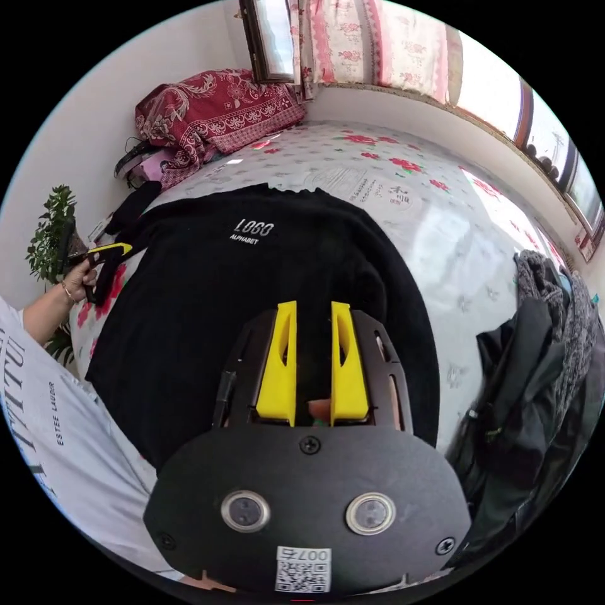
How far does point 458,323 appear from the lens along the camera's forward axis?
0.218 metres

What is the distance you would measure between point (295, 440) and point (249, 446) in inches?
0.58

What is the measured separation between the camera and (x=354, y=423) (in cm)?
5.8

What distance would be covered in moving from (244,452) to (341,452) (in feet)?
0.098

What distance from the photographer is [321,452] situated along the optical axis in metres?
0.042

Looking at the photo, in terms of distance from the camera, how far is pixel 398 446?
0.041 meters

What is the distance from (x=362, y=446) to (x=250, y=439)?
0.035 m

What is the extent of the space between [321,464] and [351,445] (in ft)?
0.036

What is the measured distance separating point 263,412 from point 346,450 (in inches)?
1.30

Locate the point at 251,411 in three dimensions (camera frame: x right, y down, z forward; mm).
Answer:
(-20, 39, 59)

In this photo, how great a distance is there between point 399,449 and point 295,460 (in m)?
0.032

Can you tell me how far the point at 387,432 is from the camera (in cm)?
4.5

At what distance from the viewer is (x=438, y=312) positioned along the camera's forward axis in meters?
0.229

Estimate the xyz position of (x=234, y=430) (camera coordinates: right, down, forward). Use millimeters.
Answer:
(-23, 40, 48)

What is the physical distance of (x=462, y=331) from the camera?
0.212m

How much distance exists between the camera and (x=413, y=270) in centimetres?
26.1

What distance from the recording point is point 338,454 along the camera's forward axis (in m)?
0.041

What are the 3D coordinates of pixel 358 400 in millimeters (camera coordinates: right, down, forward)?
(21, 35, 62)
